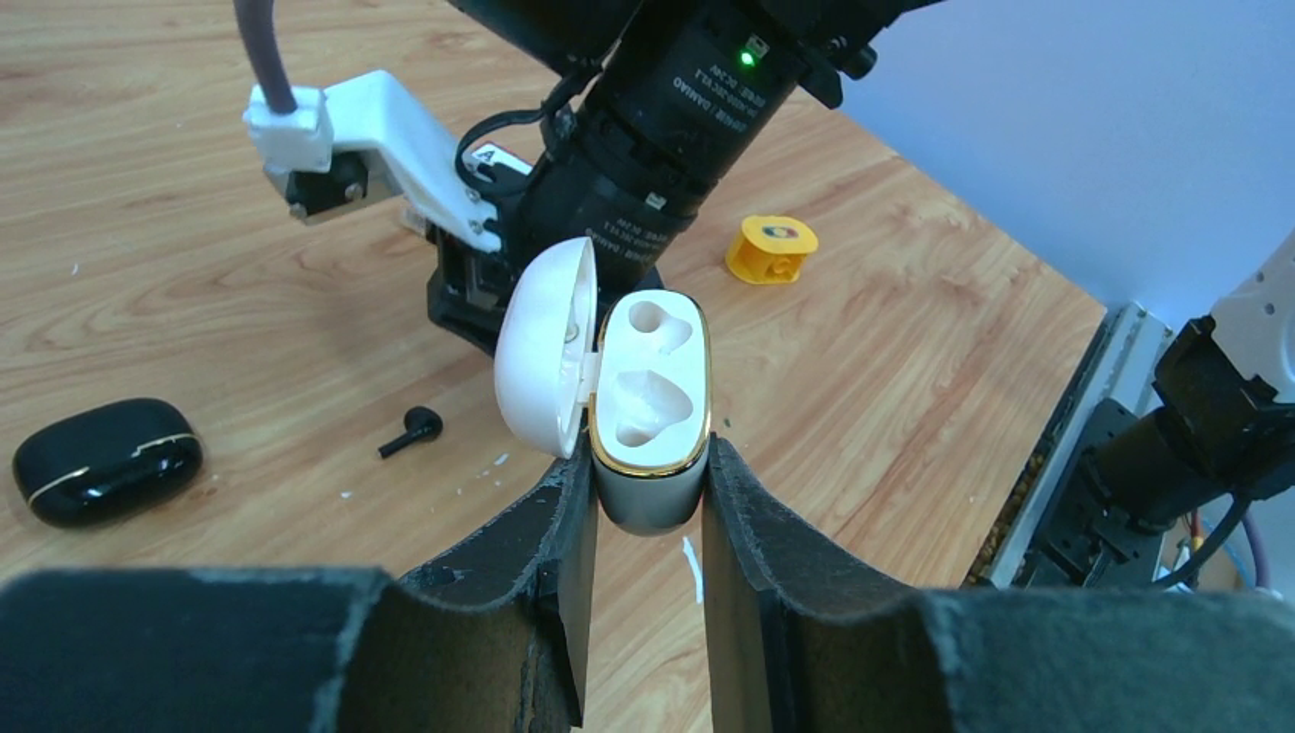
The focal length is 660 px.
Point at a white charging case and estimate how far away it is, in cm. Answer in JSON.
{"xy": [640, 381], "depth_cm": 12.9}
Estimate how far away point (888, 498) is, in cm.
38.8
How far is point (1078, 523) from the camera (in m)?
0.423
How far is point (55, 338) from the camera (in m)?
0.284
